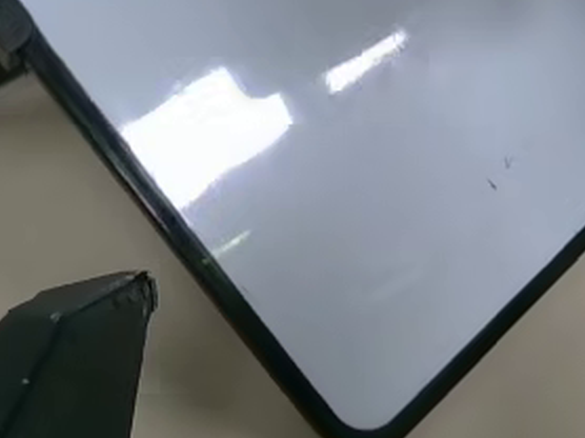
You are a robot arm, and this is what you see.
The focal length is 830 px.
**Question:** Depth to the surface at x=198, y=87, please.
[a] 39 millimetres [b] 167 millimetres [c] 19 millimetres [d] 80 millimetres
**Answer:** b

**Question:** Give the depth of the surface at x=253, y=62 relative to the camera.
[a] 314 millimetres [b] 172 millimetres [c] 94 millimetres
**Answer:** b

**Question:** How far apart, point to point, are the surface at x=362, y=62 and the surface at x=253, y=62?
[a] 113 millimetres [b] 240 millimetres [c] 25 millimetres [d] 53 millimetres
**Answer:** c

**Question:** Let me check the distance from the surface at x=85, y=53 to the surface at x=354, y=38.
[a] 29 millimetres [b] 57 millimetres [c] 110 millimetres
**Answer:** b

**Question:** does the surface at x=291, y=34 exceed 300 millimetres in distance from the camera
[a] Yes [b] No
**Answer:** b

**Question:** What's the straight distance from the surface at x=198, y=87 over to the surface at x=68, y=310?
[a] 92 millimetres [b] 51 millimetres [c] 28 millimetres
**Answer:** a

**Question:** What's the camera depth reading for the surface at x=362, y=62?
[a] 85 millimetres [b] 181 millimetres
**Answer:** b

